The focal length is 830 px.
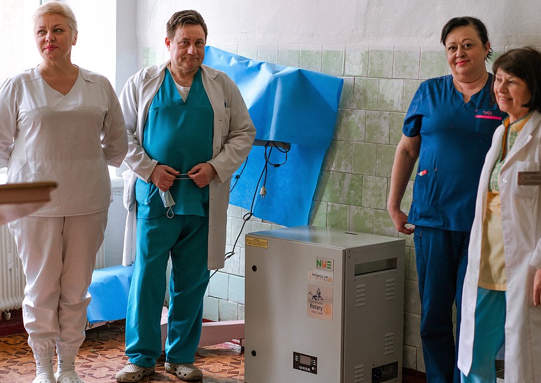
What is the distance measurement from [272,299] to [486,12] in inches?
64.0

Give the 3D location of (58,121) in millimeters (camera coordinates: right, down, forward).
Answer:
(-914, -302, 3601)

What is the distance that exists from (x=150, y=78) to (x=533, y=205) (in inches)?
78.1

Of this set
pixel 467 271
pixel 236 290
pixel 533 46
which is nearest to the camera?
pixel 467 271

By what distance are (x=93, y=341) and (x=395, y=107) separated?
219 centimetres

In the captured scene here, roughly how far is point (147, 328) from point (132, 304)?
138 mm

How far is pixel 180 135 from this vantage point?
388cm

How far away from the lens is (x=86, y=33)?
18.0ft

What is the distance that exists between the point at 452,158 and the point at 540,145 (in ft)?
2.05

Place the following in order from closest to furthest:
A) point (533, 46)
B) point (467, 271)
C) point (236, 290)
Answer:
point (467, 271) → point (533, 46) → point (236, 290)

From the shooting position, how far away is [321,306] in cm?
370

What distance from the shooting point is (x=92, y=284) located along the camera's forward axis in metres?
4.72

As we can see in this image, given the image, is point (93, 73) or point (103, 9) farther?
point (103, 9)

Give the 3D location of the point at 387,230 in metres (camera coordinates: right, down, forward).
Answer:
(0.58, 0.19, 4.06)

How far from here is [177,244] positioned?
13.1ft

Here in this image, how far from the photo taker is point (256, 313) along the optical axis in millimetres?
3982

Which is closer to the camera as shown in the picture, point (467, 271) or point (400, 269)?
point (467, 271)

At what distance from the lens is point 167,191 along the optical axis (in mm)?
3857

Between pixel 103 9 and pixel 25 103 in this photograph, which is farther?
pixel 103 9

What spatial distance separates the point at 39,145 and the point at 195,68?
82cm

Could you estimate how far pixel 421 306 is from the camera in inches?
144

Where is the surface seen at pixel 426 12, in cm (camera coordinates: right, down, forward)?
(73, -83, 387)

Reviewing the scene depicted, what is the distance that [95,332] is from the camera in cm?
493
